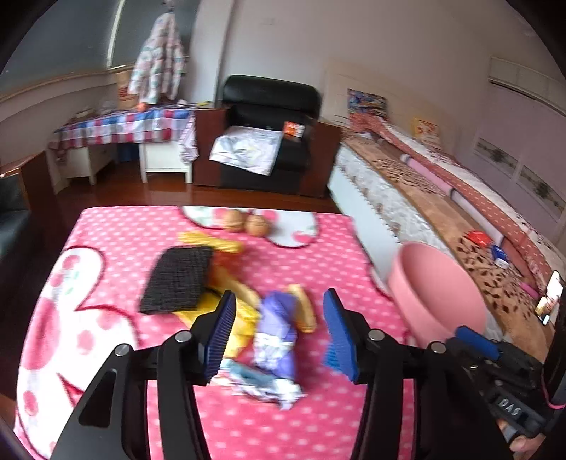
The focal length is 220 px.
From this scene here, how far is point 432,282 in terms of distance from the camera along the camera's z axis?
1.232ft

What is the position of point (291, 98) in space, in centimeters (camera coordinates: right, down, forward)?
(8.5, -112.5, 146.8)

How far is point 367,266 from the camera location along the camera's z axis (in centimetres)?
31.6

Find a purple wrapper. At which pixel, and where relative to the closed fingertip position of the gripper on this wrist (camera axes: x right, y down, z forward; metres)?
(276, 336), offset (-0.004, 0.056, 0.061)

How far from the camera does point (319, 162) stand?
132.4cm

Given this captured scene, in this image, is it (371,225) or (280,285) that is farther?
(371,225)

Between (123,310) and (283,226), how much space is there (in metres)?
0.271

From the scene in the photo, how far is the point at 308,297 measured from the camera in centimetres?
26.7

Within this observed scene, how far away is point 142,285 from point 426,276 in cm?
50.2

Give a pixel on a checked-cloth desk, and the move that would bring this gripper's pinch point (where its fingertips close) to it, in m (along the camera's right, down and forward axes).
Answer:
(124, 127), offset (-0.995, -0.749, 0.856)

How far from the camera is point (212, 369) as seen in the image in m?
0.068

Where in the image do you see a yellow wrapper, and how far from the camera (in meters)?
(244, 318), 0.207 meters

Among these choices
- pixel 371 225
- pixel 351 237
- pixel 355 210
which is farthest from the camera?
pixel 355 210

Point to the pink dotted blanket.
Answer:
[106,354]

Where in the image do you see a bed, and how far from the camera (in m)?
[442,198], 0.686 m

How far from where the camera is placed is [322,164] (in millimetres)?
1331

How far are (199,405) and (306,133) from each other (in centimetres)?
149.3

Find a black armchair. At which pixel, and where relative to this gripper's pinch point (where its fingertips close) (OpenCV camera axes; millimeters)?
(271, 97), offset (-71, -1149, 1314)

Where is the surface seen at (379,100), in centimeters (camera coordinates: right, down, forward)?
(85.0, -120.6, 146.0)

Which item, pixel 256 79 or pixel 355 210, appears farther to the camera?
pixel 256 79

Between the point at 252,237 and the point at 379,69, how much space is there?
2.050 m

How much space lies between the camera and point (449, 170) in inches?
28.48

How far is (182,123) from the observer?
108.3cm
